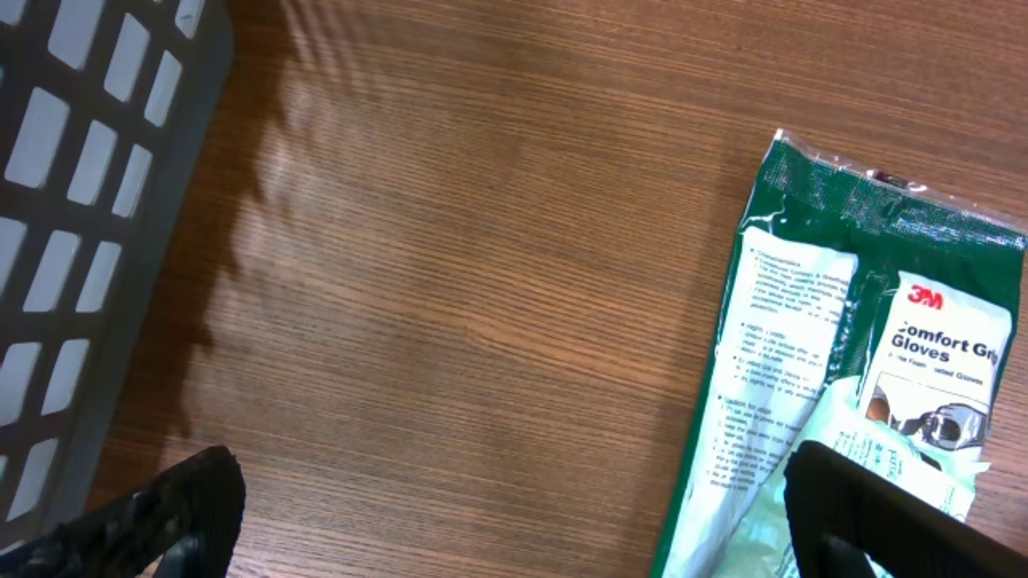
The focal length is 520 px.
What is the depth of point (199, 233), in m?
0.241
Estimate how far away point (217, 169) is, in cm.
24.4
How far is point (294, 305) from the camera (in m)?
0.240
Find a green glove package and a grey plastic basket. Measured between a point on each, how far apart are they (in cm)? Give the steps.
Green glove package: pixel (872, 286), depth: about 23.4 cm
Grey plastic basket: pixel (113, 63), depth: about 16.4 cm
Gap in the image plane: about 29.8 cm
Depth gap = 23.4 - 16.4 = 7.0 cm
Distance = sqrt(gap in the image plane^2 + depth gap^2) = sqrt(29.8^2 + 7.0^2) = 30.6 cm
